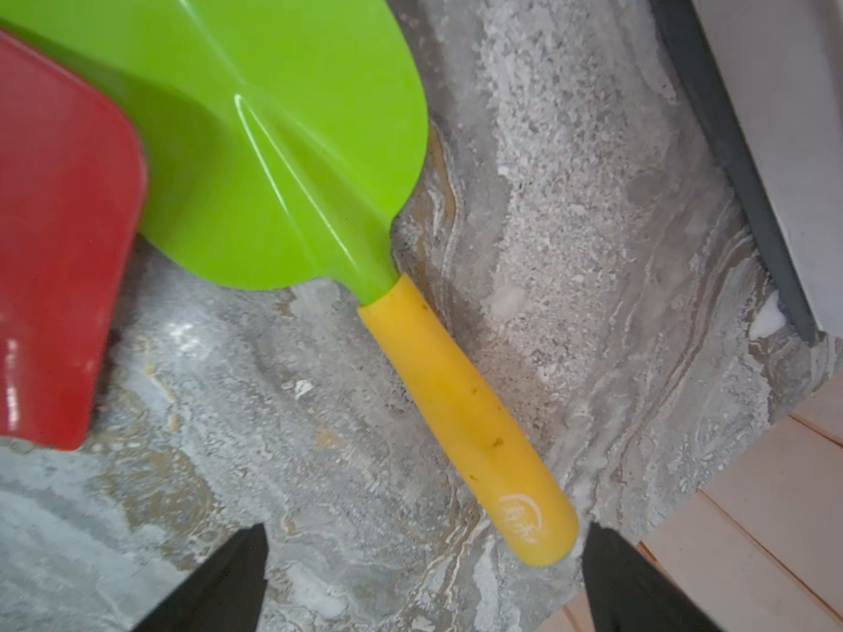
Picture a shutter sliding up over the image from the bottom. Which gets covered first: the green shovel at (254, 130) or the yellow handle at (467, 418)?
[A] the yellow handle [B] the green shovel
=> A
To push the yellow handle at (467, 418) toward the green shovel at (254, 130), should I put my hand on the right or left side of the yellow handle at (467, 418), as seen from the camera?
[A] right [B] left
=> A
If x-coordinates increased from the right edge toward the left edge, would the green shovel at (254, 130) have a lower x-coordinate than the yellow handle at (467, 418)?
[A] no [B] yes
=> A
